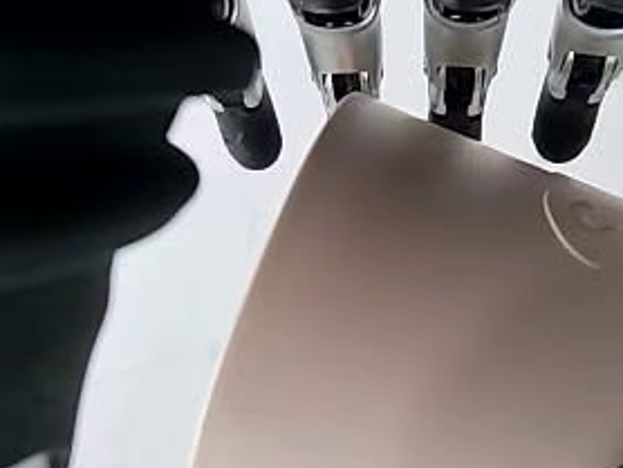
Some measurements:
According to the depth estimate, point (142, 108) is 64 mm from the camera.
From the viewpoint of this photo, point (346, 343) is 102 mm away.
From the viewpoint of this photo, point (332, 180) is 108 mm away.
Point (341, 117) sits 115 mm from the camera.
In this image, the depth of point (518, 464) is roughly 99 mm.
